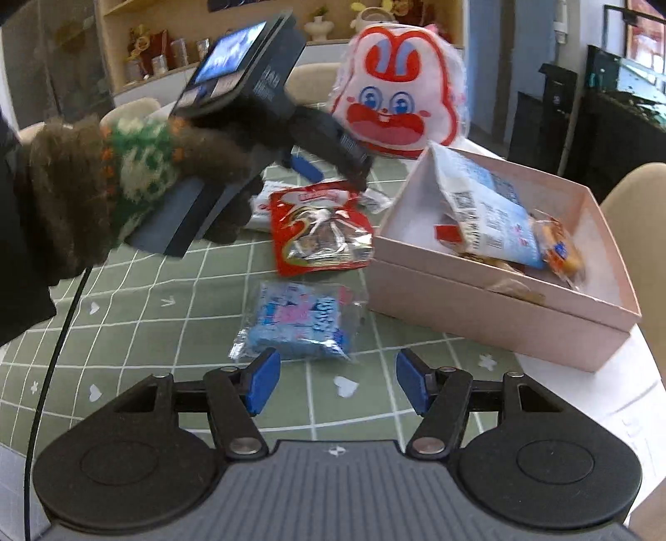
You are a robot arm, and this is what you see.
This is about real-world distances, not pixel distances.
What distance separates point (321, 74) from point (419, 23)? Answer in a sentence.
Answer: Point (321, 74) and point (419, 23) sit about 87.8 centimetres from each other.
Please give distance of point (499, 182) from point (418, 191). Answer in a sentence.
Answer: Point (499, 182) and point (418, 191) are 9.9 centimetres apart.
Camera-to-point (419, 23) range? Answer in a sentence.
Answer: The camera depth at point (419, 23) is 112.0 centimetres.
